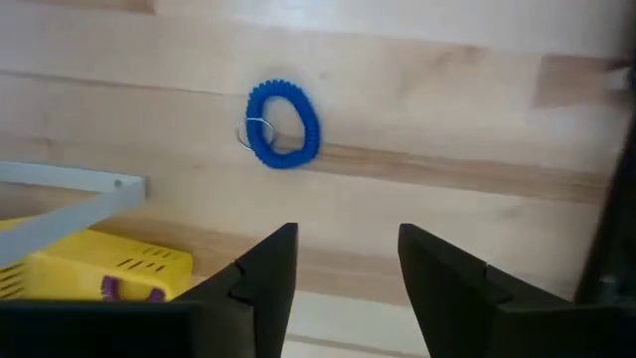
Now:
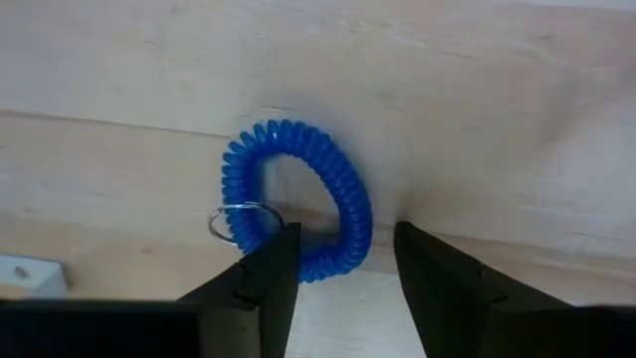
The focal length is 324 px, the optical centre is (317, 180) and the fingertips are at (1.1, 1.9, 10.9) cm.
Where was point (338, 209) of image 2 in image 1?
[304, 126]
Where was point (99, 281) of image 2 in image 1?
[165, 189]
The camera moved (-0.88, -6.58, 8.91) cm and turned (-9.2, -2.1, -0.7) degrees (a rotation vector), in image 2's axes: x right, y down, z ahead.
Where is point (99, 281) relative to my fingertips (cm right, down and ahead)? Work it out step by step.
Same point in image 1: (165, 189)
Lens distortion: small
Without the rotation = (165, 189) rotated by (9.2, 2.1, 0.7) degrees = (178, 135)
Shift in y = 135 - 281 = -146 px
Pixels from centre = 135 - 180 = -45 px
Depth = (focal length × move down - pixels from centre × move ahead) / shift = (324 × (-6.58) - (-45) × 8.91) / (-146) = (-2131.92 - (-400.95)) / (-146) = -1730.97 / (-146) = 11.9 cm
Right of the camera = (x - centre x) × depth / focal length = (99 - 317) × 11.9 / 324 = -8.0 cm
Down from the camera = (y - centre y) × depth / focal length = (281 - 180) × 11.9 / 324 = 3.7 cm
From the fingertips = (right, down, depth) - fingertips = (-8.0, 3.7, 11.9) - (1.1, 1.9, 10.9) = (-9.1, 1.8, 1.0) cm
Between the fingers? no
